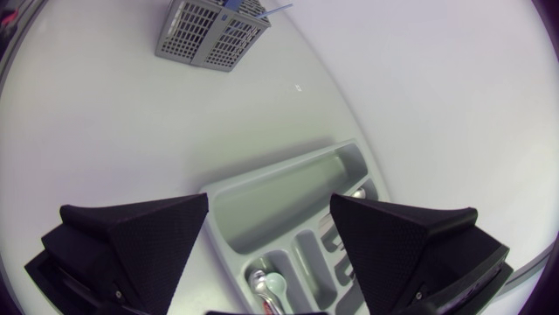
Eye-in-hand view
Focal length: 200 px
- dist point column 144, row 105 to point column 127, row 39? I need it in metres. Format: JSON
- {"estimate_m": 0.140}
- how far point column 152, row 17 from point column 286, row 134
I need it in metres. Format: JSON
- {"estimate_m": 0.355}
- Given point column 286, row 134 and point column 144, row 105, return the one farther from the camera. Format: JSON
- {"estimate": "point column 286, row 134"}
